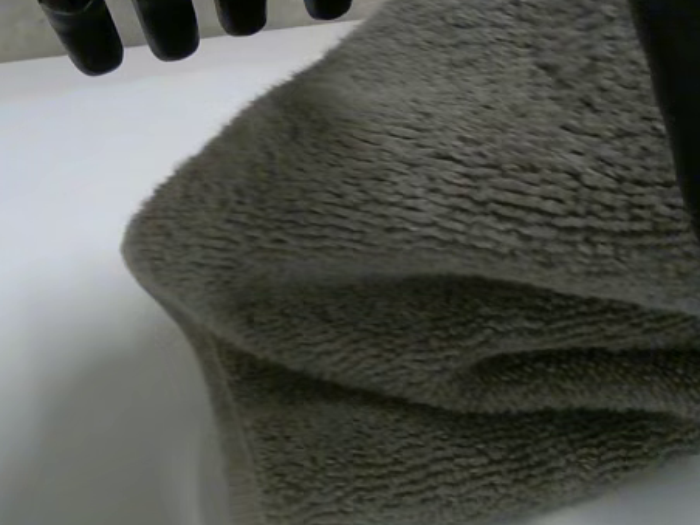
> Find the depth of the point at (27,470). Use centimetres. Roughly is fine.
Roughly 24 centimetres from the viewpoint.
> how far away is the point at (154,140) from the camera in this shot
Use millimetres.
Roughly 482 millimetres from the viewpoint.
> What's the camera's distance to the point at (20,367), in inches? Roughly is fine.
It's 11 inches away.
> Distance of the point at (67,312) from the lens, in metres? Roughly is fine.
The depth is 0.31 metres.
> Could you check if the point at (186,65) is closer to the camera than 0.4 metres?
no
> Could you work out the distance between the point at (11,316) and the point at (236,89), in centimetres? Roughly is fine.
About 34 centimetres.
